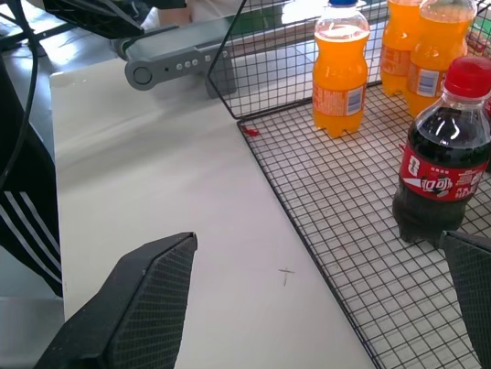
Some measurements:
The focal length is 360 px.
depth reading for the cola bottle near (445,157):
253 mm.
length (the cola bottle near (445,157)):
148 mm.
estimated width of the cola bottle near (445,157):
59 mm.
